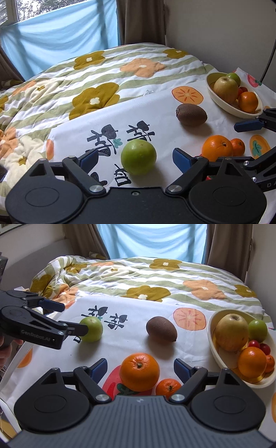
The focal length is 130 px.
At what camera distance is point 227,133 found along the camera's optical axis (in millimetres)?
237

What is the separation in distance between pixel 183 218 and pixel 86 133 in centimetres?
24.3

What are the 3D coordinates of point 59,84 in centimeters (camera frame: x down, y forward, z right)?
(-19.4, 77.1, -52.0)

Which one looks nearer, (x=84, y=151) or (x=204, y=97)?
(x=84, y=151)

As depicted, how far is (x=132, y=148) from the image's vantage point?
0.176 metres

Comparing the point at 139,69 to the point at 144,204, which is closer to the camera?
the point at 144,204

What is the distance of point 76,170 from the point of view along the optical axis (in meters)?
0.076

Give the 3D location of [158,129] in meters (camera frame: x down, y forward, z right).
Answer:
(0.034, 0.253, 0.039)

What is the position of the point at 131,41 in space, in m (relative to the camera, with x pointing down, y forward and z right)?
(-0.787, 1.326, -0.063)

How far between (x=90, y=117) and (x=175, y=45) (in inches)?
53.90

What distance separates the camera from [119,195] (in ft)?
0.181

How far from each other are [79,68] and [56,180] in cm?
99.4

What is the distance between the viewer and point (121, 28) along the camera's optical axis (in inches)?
48.54

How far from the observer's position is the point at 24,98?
0.647 metres

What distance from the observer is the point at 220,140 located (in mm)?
178

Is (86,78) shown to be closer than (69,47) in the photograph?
Yes

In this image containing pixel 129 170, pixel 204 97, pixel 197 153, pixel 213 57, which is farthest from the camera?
pixel 213 57

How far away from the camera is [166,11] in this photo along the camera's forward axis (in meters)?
1.139

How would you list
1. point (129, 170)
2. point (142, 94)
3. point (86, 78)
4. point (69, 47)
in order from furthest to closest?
point (69, 47) > point (86, 78) > point (142, 94) > point (129, 170)

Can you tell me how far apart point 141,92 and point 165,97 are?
318 millimetres

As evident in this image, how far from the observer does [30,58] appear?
0.978 meters

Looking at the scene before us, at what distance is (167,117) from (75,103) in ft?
1.687

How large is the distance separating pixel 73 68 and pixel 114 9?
0.856 metres
